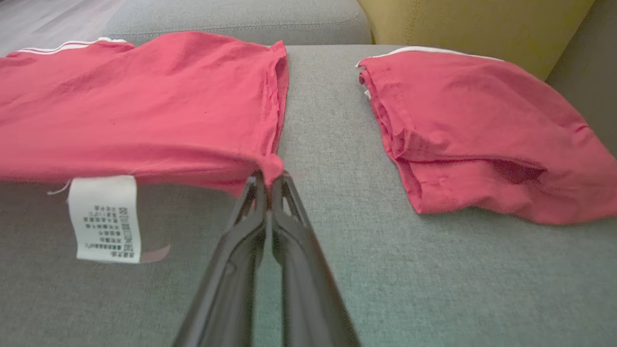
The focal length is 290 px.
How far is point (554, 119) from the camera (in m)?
0.217
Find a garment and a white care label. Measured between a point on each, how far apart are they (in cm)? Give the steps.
Garment: pixel (494, 148), depth ≈ 18.4 cm
White care label: pixel (100, 196), depth ≈ 10.2 cm
Gap across the image ≈ 20.4 cm
Depth gap = 18.4 - 10.2 = 8.2 cm
Straight-line distance = √(gap across the image² + depth gap²) = √(20.4² + 8.2²) = 22.0 cm
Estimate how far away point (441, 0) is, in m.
0.443
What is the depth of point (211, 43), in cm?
33.4
